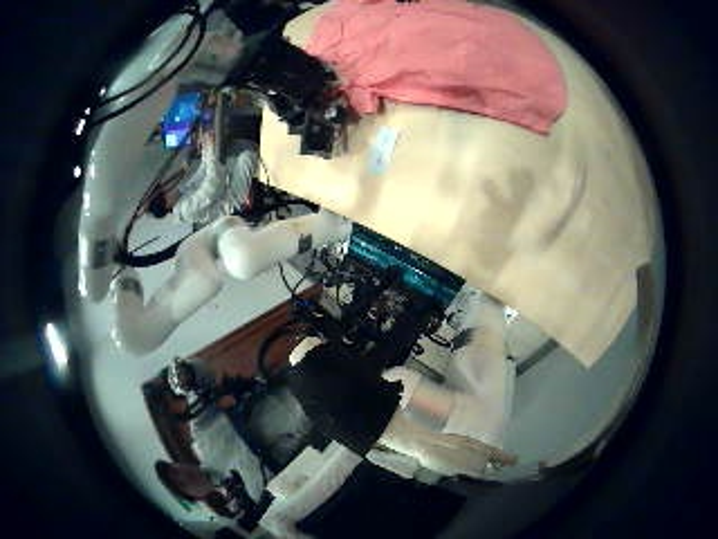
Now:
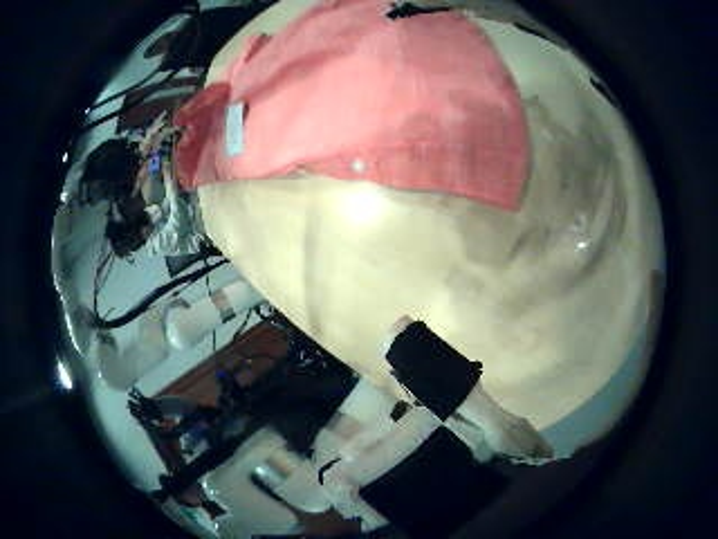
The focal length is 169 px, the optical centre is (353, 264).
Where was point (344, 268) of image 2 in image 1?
[491, 156]
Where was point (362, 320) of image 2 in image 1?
[502, 204]
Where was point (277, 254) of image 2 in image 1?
[405, 156]
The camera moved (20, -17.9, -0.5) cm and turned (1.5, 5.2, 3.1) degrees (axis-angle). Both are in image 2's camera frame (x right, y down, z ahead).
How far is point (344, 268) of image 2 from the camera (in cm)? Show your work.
Match in image 1: (491, 156)
Lens distortion: too large to triangulate
Depth by eye ≈ 21.1 cm
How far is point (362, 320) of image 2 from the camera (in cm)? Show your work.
Match in image 1: (502, 204)
Lens distortion: too large to triangulate
Depth by eye ≈ 23.1 cm
